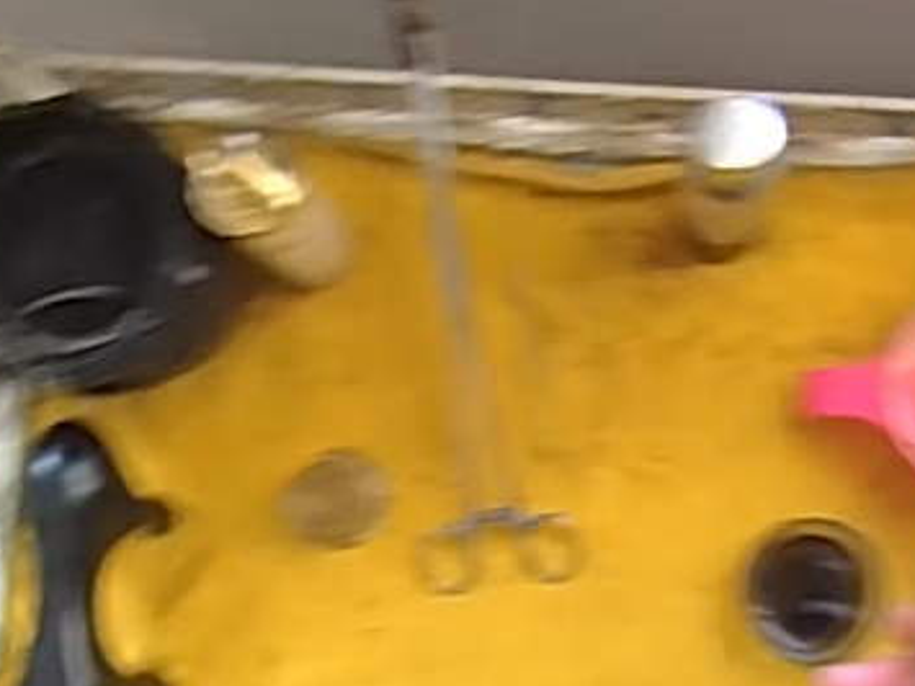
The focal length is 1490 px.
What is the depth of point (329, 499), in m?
0.659
